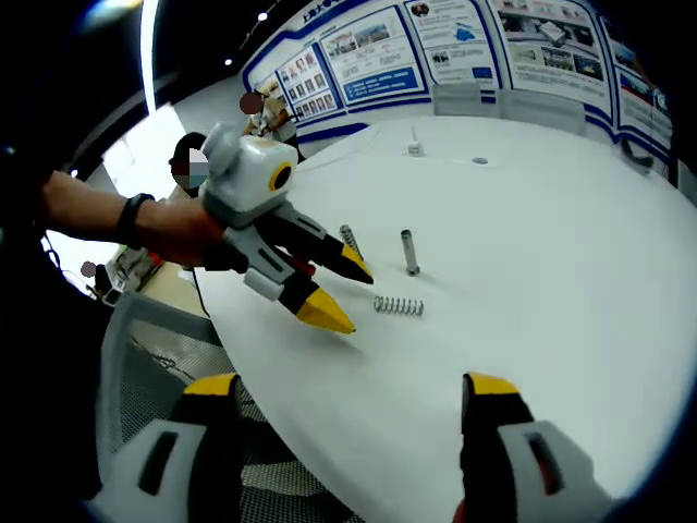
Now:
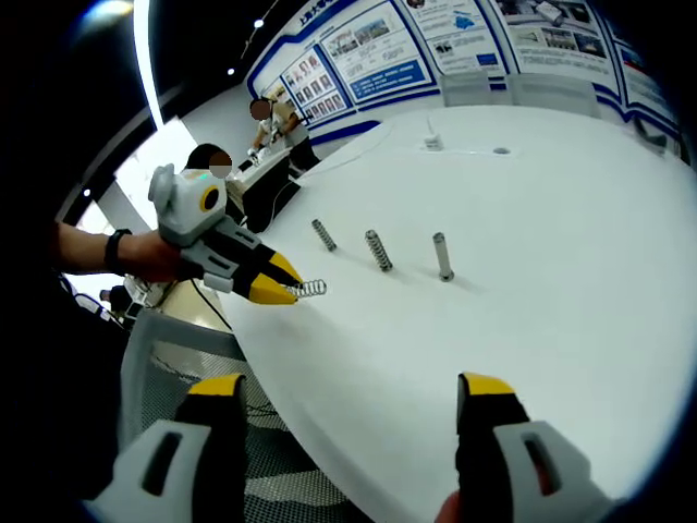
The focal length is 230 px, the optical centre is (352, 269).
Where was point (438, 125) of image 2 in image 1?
[422, 133]
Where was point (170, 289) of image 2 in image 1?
[148, 278]
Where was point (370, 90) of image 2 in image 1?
[362, 93]
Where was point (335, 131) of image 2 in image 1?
[323, 130]
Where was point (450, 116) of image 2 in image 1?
[436, 124]
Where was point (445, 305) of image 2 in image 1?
[410, 297]
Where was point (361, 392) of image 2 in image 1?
[327, 373]
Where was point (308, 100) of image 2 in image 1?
[300, 98]
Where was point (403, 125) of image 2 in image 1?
[389, 130]
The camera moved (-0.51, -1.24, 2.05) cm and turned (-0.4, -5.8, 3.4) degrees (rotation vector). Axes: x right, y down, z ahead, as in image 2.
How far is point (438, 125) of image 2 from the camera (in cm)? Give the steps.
Match in image 1: (422, 133)
Lens distortion: too large to triangulate
Depth: about 63.8 cm
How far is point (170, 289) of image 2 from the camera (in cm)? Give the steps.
Match in image 1: (148, 278)
Lens distortion: too large to triangulate
Depth: about 340.8 cm
